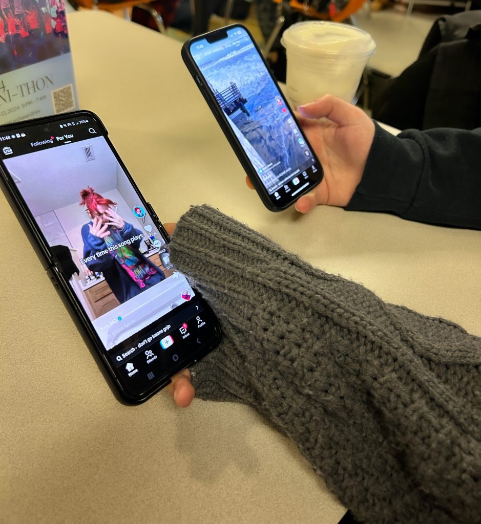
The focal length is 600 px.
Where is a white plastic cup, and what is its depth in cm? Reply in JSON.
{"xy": [325, 60], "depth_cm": 56.3}
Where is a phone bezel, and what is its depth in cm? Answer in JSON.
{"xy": [226, 126], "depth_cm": 46.3}
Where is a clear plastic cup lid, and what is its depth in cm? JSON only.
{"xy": [328, 39], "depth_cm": 58.0}
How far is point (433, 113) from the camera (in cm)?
66.7
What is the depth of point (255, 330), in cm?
37.0
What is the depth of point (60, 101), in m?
0.53
